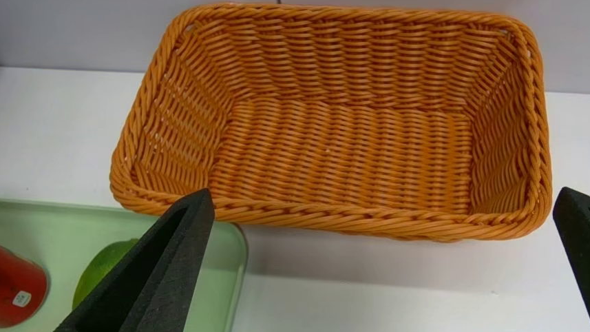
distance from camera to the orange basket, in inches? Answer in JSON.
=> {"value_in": 16.2}
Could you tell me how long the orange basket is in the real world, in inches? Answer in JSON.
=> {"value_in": 11.6}
